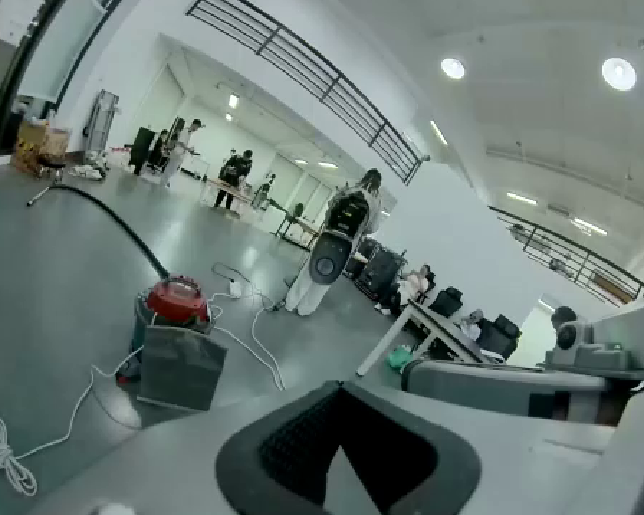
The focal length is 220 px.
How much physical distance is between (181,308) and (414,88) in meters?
6.760

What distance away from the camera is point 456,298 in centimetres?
340.1

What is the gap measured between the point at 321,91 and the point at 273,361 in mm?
4935

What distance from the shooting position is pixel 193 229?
2539 millimetres

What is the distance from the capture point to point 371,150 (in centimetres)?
496.2

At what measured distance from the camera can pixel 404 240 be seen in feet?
15.277

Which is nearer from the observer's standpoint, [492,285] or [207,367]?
[207,367]

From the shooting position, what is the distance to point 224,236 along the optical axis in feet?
9.763

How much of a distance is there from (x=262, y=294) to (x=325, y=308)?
2.994 ft

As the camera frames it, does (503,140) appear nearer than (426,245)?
No

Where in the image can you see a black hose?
(115, 220)

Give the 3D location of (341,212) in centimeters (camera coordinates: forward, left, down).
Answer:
(182.3, -16.1, -38.6)

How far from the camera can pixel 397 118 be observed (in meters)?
4.968

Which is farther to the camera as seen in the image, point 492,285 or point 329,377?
point 492,285

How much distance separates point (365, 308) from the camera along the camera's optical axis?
3.608 m

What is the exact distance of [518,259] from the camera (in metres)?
3.027

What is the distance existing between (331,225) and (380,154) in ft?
13.881

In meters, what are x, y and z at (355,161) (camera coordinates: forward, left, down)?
(4.988, -0.782, -2.303)
